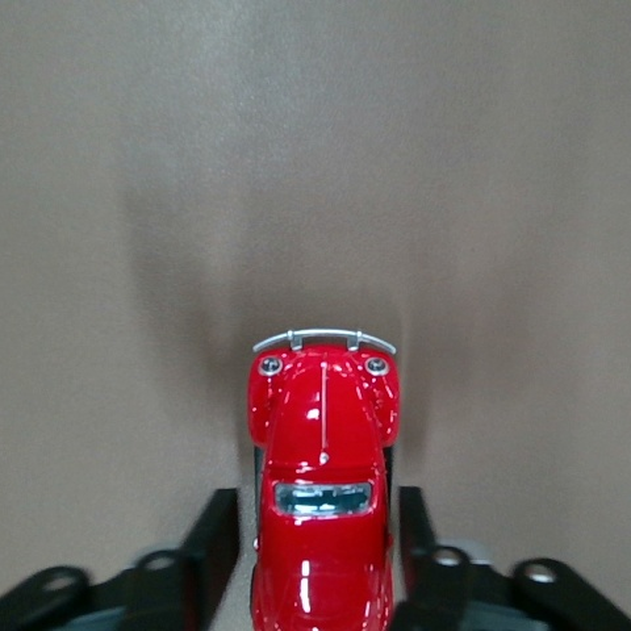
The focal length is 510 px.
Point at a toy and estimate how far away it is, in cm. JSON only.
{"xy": [322, 400], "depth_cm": 13.4}
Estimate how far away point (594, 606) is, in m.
0.096
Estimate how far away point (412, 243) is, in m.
0.159
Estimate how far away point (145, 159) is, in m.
0.151
